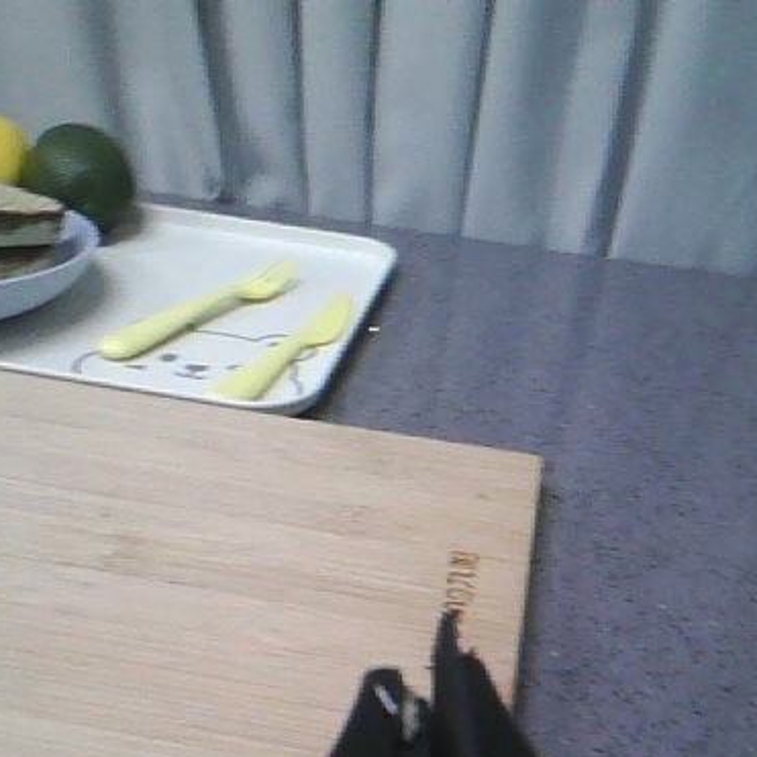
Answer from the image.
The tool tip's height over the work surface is 14.3 cm.
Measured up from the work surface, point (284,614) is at 1.7 cm.
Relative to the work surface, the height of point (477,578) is 1.7 cm.
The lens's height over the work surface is 22.8 cm.
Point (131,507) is 1.6 cm above the work surface.
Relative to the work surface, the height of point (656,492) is 0.0 cm.
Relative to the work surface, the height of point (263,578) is 1.7 cm.
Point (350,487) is 1.7 cm above the work surface.
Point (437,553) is 1.7 cm above the work surface.
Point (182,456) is 1.6 cm above the work surface.
